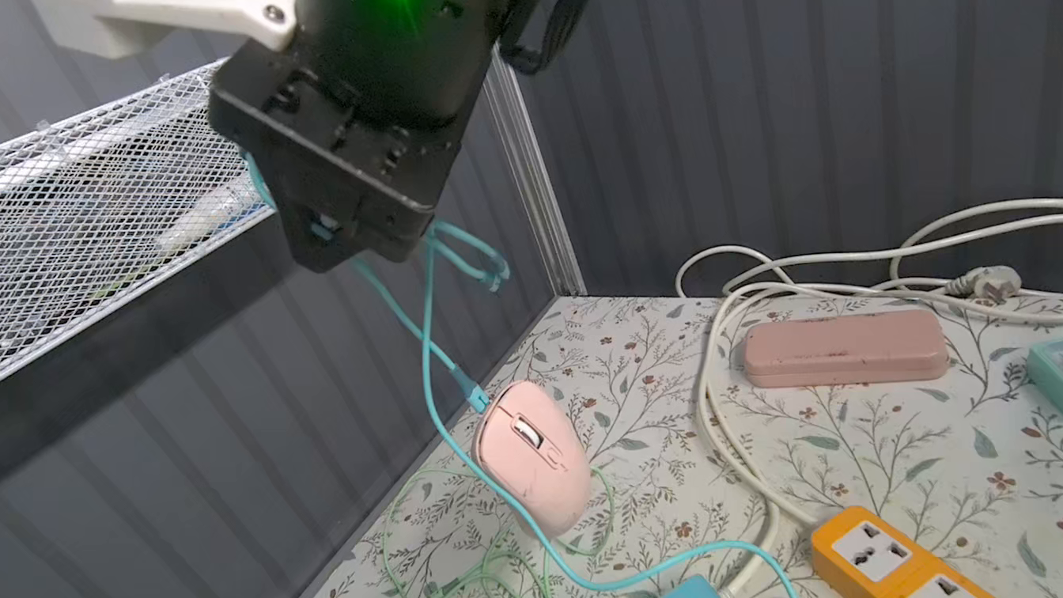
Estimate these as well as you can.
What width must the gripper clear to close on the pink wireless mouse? About 5.4 centimeters.
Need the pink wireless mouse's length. 7.7 centimeters.
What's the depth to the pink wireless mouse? 30.4 centimeters from the camera.
